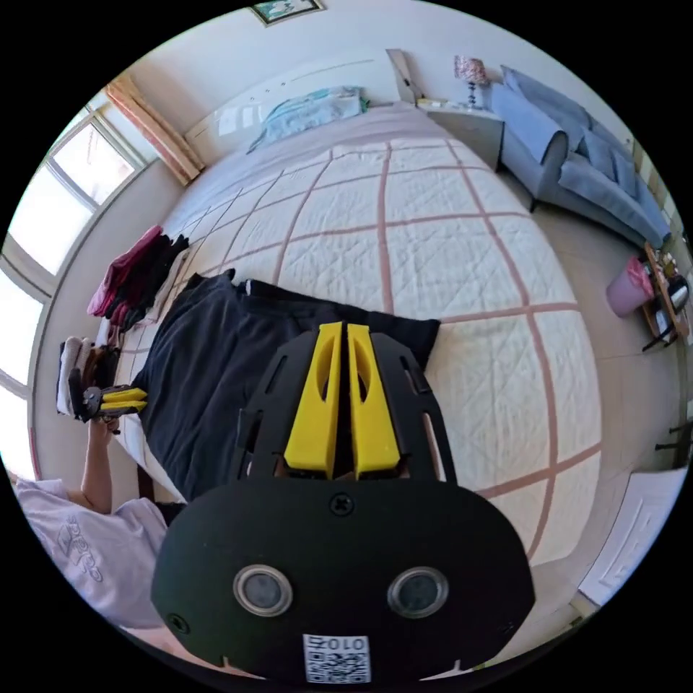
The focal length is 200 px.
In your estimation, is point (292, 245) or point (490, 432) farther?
point (292, 245)

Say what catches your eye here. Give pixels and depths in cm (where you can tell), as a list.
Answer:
- black shirt (208, 361): 30.2 cm
- bed (433, 260): 25.9 cm
- sofa (577, 151)

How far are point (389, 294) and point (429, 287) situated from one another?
56 millimetres

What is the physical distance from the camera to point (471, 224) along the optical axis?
0.261 m

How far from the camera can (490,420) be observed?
0.178 metres

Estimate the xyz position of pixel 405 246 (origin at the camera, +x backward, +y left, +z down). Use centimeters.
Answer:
(-28.1, -9.1, -16.7)

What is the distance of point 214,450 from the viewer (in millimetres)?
249

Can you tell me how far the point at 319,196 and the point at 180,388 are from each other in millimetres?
513

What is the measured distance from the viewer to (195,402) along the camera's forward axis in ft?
0.932

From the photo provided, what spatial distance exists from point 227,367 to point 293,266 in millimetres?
203

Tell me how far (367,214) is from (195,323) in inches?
15.77

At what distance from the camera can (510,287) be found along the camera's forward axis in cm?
21.4

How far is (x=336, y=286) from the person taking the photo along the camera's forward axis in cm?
29.1

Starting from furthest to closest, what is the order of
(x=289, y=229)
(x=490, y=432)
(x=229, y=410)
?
1. (x=289, y=229)
2. (x=229, y=410)
3. (x=490, y=432)

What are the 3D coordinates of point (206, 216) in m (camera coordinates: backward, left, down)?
(-0.605, 0.588, -0.571)

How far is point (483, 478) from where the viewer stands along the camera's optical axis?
0.158 m

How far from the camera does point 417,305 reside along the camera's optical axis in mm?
245

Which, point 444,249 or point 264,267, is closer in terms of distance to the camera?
point 444,249
